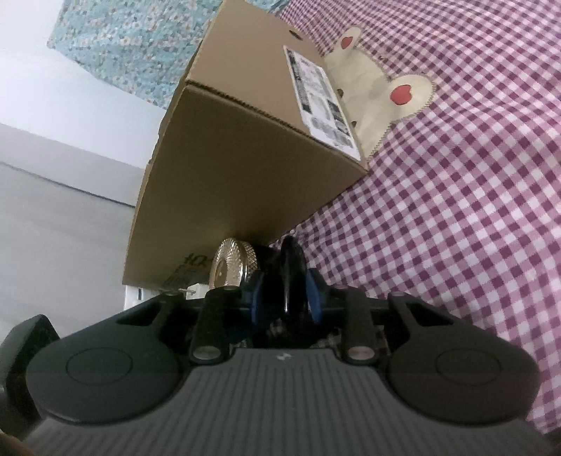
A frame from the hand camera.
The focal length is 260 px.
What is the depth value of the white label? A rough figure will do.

Maybe 0.14 m.

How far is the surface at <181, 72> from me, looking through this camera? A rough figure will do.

Looks like 1.27 m.

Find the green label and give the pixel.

I don't see any green label in this image.

